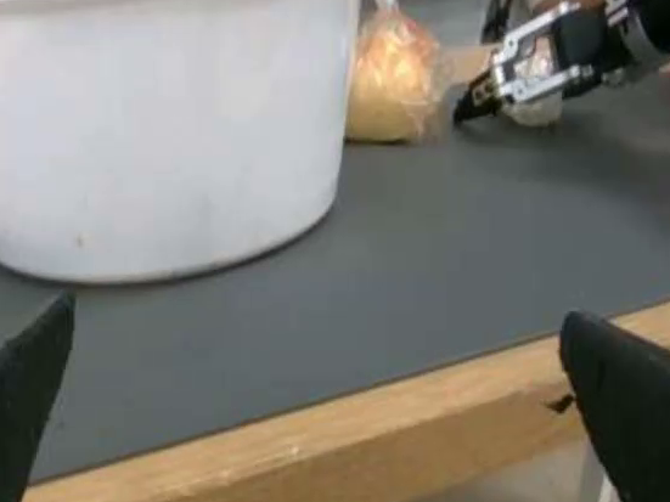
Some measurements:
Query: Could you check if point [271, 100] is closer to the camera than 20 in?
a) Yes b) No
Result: a
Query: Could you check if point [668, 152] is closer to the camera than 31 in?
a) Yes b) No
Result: a
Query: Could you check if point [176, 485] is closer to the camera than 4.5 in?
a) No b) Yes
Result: a
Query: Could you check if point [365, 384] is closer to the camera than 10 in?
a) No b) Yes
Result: b
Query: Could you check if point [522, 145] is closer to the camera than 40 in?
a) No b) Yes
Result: b
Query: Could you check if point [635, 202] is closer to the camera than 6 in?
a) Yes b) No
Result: b
